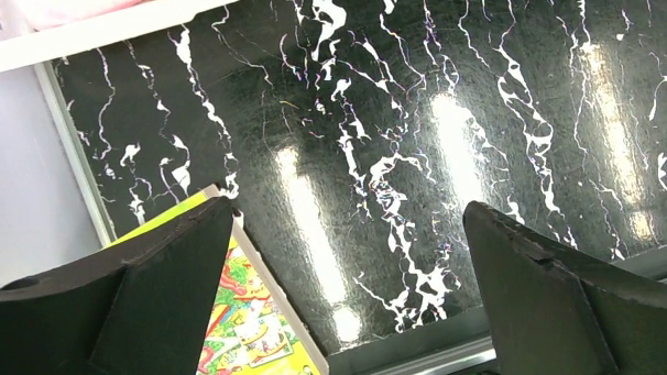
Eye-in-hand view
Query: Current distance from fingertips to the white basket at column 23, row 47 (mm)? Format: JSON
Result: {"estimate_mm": 236}
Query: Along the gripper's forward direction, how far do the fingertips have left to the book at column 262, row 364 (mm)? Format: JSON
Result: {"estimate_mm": 17}
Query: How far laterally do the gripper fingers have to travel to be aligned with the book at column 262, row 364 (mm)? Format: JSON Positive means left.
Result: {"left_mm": 75}
